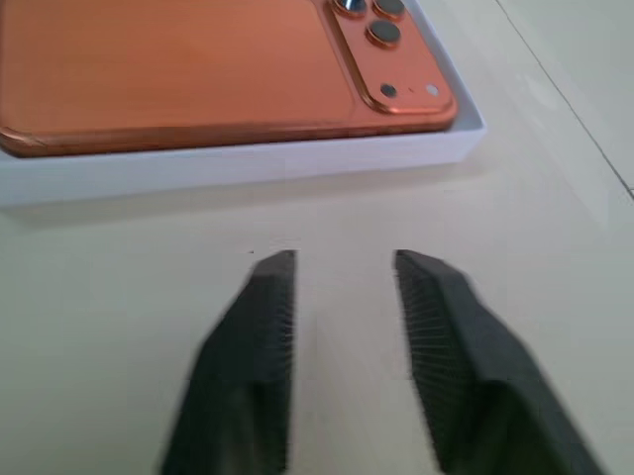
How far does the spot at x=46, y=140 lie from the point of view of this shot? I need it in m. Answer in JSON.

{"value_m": 0.111}

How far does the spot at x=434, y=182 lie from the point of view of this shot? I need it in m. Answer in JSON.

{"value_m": 0.180}

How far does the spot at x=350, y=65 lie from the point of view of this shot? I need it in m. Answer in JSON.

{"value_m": 0.162}

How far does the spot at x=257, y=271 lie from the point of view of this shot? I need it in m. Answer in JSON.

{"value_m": 0.081}

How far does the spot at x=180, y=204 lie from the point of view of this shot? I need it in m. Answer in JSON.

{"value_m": 0.141}

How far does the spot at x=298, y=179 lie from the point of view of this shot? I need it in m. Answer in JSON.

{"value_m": 0.159}

